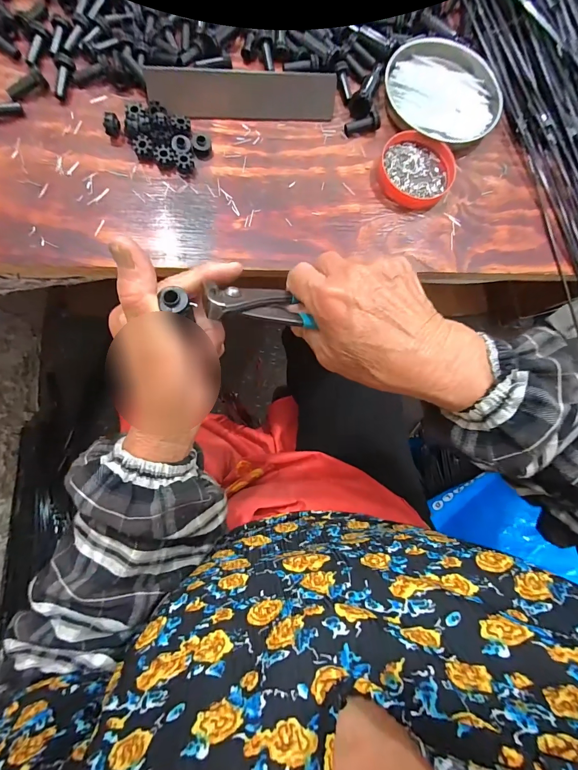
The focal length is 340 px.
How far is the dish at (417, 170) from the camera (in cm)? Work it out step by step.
Edges: (415, 131), (415, 211)
Actual size ≈ 8.6 cm
Apparent size = 211 - 131 = 80 px
Distance = focal length * actual size / apparent size = 340 * 8.6 / 80 = 36.5 cm
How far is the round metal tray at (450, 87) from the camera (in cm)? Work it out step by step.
Edges: (385, 93), (502, 93)
Actual size ≈ 13.1 cm
Apparent size = 502 - 385 = 117 px
Distance = focal length * actual size / apparent size = 340 * 13.1 / 117 = 38.1 cm
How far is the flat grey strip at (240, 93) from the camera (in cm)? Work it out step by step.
Edges: (146, 91), (335, 98)
Actual size ≈ 19.4 cm
Apparent size = sqrt((335 - 146)^2 + (98 - 91)^2) = 189 px
Distance = focal length * actual size / apparent size = 340 * 19.4 / 189 = 34.9 cm
